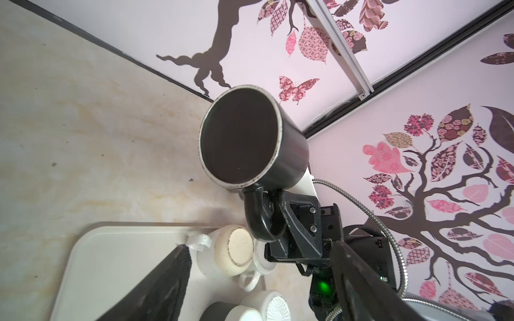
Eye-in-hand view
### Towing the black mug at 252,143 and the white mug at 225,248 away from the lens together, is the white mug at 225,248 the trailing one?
no

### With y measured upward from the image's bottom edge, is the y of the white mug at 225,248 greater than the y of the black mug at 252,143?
no

